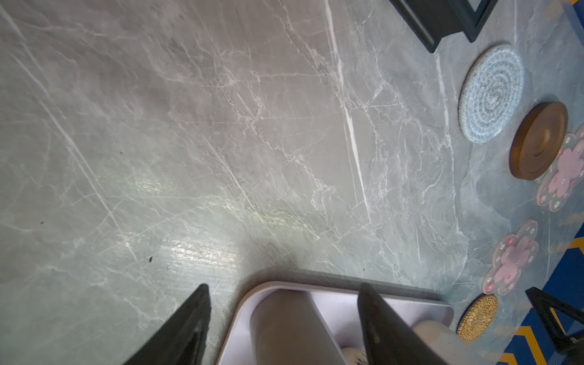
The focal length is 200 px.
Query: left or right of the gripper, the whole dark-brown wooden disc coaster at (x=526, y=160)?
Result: right
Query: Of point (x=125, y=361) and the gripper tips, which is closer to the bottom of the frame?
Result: point (x=125, y=361)
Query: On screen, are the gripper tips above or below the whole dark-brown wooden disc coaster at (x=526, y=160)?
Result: below
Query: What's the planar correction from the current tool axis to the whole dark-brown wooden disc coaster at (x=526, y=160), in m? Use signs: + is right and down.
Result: 0.355, 0.024
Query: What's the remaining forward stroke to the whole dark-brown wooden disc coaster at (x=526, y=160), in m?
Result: 0.218
